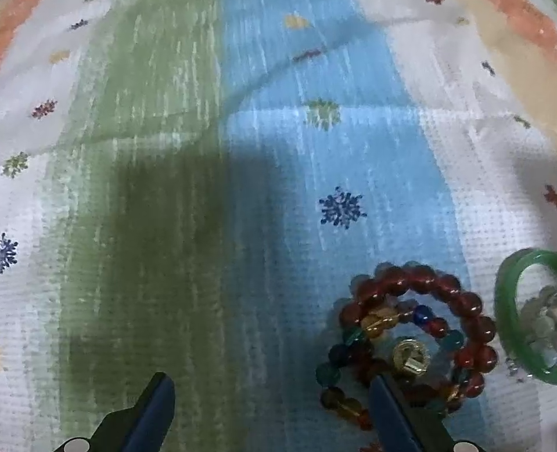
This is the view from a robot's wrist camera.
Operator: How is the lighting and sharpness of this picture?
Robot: The picture is a bit soft and dim, with shadows falling across the lower part.
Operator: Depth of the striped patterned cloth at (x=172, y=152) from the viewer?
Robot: Roughly 18 centimetres.
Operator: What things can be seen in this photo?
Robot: A striped cloth with small printed shapes, some beaded loops, a green ring-shaped item and the dark tips of a gripper are in view.
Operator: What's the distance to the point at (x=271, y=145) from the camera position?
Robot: Roughly 19 centimetres.
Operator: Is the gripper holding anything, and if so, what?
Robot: Nothing visible between its tips
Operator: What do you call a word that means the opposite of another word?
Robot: A word that means the opposite of another is called an antonym.
